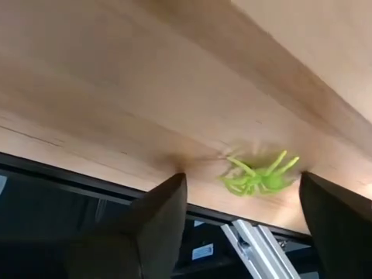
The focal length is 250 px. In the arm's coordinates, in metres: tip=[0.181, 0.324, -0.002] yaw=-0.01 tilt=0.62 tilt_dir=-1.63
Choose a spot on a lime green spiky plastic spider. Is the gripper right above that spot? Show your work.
Lime green spiky plastic spider: pixel (259, 177)
Where the gripper would land: (248, 182)
Offset right in the picture ~ 0.005 m
Offset up in the picture ~ 0.005 m
Picture right, in the arm's axes = (cos(yaw), sin(yaw)) = (cos(-0.01), sin(-0.01)) = (1.000, -0.010)
Picture up, in the arm's axes = (-sin(yaw), cos(yaw)) = (0.010, 1.000)
Move = offset right * picture right + offset up * picture up = 0.005 * (1.000, -0.010) + 0.005 * (0.010, 1.000) = (0.005, 0.005) m
Goal = tip + move = (0.181, 0.324) + (0.005, 0.005) = (0.186, 0.329) m
Distance to move = sqrt(0.005**2 + 0.005**2) = 0.007 m
Lined up (within 0.02 m)? 0.007 < 0.02, so yes
